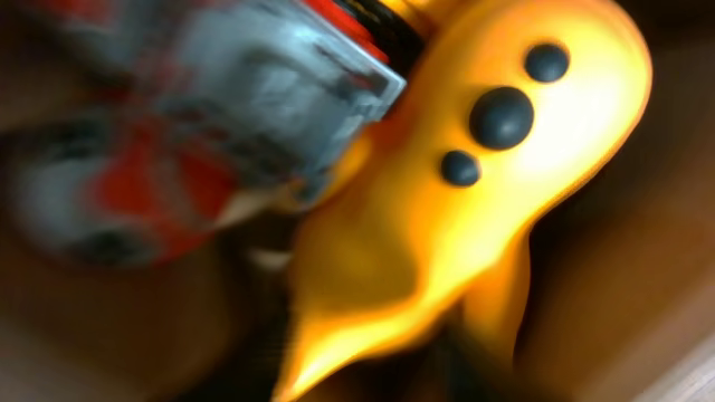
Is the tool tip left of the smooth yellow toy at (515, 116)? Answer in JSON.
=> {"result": true}
